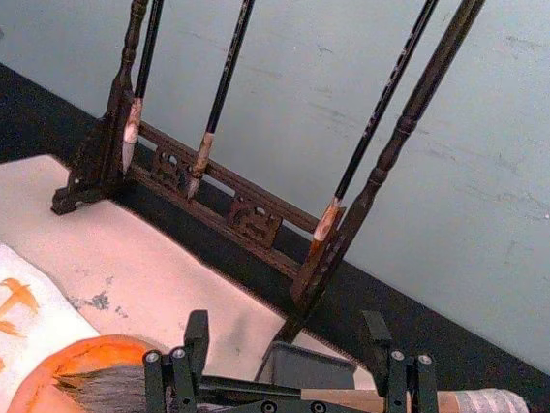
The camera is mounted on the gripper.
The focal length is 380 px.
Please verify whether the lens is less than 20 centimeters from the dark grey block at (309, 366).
no
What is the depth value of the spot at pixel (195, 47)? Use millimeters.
Its depth is about 503 millimeters.
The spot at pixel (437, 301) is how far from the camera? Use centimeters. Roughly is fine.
It's about 46 centimeters away.
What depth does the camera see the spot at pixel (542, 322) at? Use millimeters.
Approximately 414 millimeters.
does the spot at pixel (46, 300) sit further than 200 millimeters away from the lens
yes
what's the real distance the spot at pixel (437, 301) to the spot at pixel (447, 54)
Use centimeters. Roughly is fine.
Around 31 centimeters.
